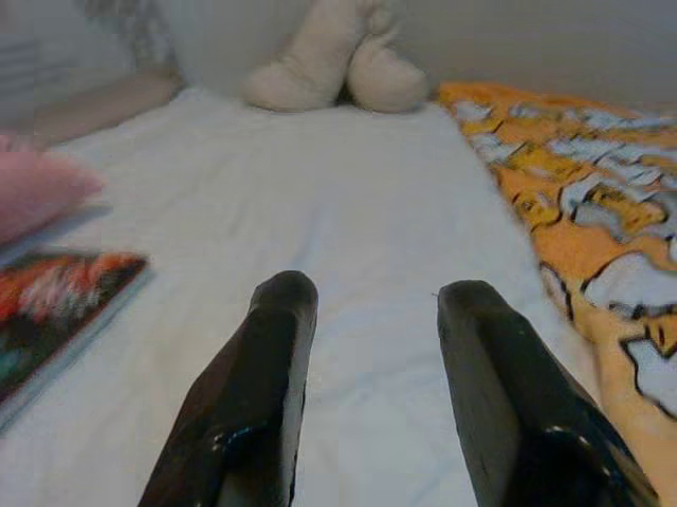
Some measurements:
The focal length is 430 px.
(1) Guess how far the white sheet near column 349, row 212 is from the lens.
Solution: Maybe 61.3 cm.
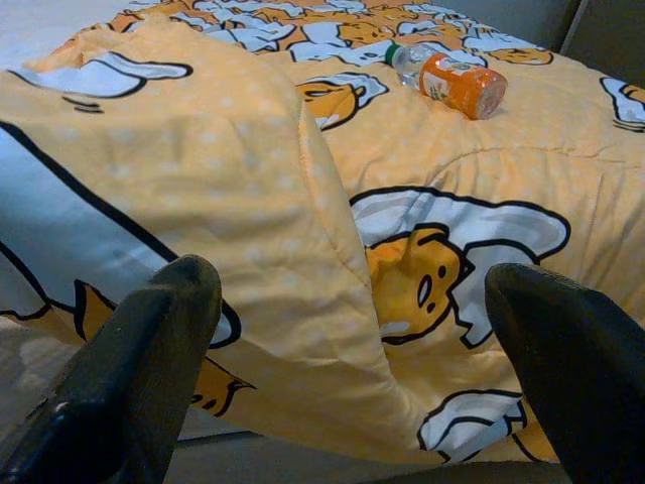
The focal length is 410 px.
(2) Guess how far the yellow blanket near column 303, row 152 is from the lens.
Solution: Maybe 32.3 cm.
